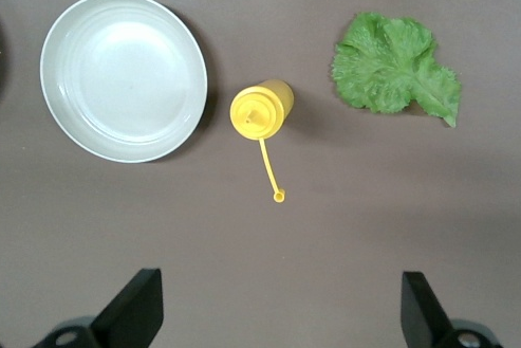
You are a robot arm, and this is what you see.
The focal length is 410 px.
> If this photo were mirrored left-to-right, would the green lettuce leaf at pixel (384, 69) appear on the left or right of the yellow squeeze bottle at pixel (261, 108)?
left
> If you stuck a marker halfway between the yellow squeeze bottle at pixel (261, 108) and the green lettuce leaf at pixel (384, 69), which side of the marker would the yellow squeeze bottle at pixel (261, 108) be on, left or right?
left
